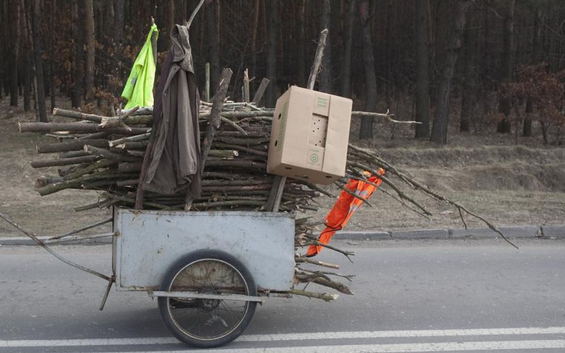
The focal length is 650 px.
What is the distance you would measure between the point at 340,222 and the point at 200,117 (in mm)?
1698

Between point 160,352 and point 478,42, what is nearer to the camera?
point 160,352

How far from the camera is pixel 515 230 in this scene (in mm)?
9602

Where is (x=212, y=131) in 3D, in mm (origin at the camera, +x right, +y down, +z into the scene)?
(-509, -325, 4727)

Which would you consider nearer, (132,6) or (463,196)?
(463,196)

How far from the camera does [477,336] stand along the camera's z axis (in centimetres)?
537

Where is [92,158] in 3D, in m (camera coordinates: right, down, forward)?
(-1.41, -0.13, 4.84)

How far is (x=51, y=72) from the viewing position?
77.3ft

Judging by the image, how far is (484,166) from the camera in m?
15.2

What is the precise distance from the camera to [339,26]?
95.9 ft

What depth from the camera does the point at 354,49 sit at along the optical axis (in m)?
31.0

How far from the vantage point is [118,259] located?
186 inches

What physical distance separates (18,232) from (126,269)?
498 centimetres

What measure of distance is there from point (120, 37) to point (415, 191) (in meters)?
8.33

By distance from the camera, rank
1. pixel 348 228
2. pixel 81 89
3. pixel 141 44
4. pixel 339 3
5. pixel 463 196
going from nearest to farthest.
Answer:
pixel 348 228
pixel 463 196
pixel 141 44
pixel 81 89
pixel 339 3

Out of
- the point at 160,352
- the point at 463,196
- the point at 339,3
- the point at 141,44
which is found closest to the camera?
the point at 160,352

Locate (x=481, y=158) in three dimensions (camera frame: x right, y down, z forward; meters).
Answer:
(5.00, -0.45, 16.31)

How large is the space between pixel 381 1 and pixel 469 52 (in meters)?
5.88

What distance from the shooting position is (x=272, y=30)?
832 inches

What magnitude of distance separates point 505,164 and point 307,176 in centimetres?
1157

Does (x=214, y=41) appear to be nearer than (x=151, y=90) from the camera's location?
No

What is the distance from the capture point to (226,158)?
4816 millimetres

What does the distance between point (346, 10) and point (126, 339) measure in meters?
17.2
